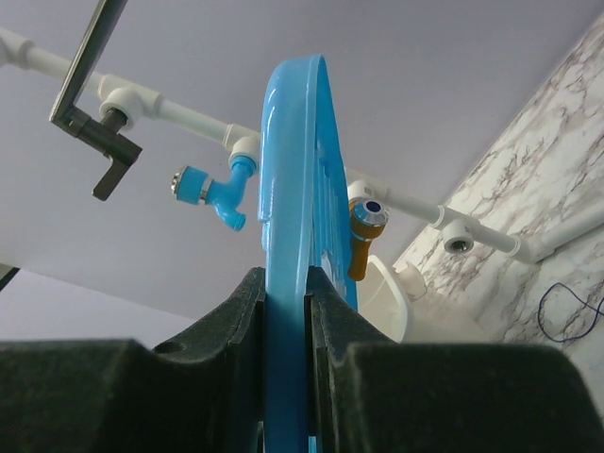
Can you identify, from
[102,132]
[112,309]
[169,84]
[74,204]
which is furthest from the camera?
[112,309]

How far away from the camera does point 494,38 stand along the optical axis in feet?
2.101

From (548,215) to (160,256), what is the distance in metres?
0.858

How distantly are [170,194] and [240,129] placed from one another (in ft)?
1.530

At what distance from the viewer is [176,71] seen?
691 millimetres

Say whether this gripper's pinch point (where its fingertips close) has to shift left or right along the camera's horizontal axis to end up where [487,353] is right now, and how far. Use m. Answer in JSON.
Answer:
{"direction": "right", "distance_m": 0.023}

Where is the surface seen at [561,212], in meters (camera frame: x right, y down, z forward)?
(0.373, -0.023, 0.534)

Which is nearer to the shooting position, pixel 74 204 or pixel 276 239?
pixel 276 239

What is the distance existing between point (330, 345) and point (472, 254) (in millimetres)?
686

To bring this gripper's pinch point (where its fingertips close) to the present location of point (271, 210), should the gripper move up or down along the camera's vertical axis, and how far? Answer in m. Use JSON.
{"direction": "up", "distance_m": 0.025}

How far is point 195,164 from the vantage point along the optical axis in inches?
31.36

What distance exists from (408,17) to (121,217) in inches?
29.73

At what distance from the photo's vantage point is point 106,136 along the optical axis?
0.380 meters

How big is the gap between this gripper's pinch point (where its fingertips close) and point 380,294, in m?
0.581

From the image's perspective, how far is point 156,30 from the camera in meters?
0.648

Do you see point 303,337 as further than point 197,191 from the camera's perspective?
No

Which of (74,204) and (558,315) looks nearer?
(558,315)

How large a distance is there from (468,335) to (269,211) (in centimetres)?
53.5

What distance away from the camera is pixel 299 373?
99 mm

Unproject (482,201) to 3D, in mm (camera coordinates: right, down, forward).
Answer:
(345, -52, 713)

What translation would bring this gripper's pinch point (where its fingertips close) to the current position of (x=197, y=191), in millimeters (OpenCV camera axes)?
(-103, -58, 230)

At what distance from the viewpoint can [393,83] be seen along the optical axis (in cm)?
69.5

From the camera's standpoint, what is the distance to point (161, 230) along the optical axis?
91.6 centimetres

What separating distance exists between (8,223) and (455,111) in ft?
3.566

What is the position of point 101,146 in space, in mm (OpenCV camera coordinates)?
(-210, -85, 380)

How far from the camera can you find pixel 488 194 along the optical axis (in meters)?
0.702

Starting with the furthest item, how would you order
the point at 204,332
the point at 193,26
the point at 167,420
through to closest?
the point at 193,26 → the point at 204,332 → the point at 167,420
